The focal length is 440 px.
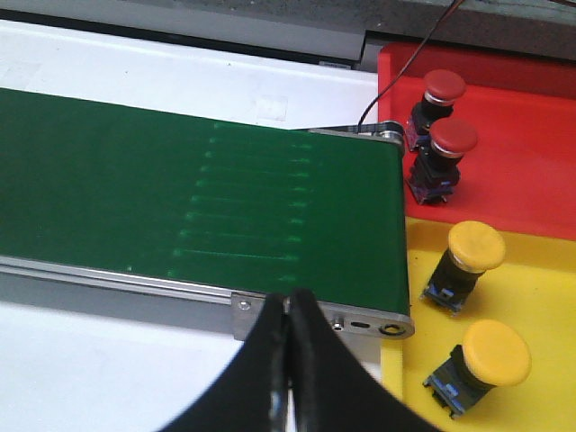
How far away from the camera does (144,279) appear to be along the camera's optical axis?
0.898 feet

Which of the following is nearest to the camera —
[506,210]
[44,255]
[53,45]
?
[44,255]

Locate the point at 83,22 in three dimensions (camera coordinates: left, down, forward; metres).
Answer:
(0.247, -0.224, 0.547)

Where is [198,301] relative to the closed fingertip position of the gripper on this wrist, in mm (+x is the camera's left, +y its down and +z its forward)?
(58, 29, 167)

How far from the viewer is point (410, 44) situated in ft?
1.627

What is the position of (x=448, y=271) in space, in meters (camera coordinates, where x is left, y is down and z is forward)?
(-0.114, 0.046, 0.311)

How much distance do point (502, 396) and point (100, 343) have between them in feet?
0.924

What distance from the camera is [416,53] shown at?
1.480ft

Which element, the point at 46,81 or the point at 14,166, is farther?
the point at 46,81

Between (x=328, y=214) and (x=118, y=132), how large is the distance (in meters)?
0.176

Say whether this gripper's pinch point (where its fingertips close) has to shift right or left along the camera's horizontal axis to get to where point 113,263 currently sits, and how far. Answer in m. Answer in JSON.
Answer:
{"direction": "left", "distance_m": 0.109}

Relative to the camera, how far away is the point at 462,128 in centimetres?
35.9

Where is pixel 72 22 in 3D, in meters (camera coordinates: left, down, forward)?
(0.261, -0.224, 0.549)

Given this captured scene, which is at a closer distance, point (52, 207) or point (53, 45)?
point (52, 207)

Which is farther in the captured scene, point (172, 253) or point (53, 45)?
point (53, 45)

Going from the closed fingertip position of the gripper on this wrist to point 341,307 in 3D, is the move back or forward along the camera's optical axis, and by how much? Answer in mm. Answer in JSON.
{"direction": "forward", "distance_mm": 152}

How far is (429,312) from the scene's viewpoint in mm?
341

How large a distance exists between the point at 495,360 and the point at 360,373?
20.4 centimetres

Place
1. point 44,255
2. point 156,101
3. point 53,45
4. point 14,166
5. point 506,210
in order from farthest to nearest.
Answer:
point 53,45 → point 156,101 → point 506,210 → point 14,166 → point 44,255

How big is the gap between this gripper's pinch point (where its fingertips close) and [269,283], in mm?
161

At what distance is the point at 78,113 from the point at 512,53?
44.2 cm

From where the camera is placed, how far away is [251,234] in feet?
0.974

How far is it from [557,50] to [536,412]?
362 mm

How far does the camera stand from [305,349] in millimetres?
84

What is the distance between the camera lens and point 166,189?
12.42 inches

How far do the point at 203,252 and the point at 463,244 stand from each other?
0.170 m

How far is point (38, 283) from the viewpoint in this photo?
34.2 centimetres
